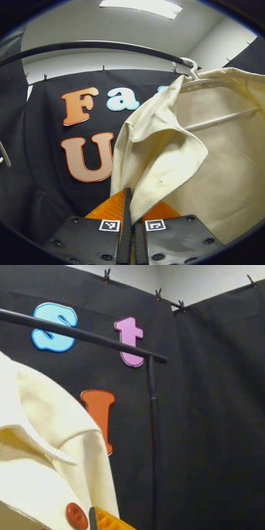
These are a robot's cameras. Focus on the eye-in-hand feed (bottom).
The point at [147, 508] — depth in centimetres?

Depth: 115.7 centimetres.

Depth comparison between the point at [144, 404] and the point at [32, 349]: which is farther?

Probably the point at [144, 404].

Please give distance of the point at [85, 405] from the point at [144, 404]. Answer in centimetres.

~33.5 centimetres

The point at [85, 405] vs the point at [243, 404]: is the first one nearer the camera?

yes

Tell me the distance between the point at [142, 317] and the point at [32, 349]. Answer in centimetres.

My estimate is 73.1 centimetres.

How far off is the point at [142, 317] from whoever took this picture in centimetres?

That's 139.2 centimetres.

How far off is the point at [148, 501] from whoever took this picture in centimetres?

Looks like 117.0 centimetres.

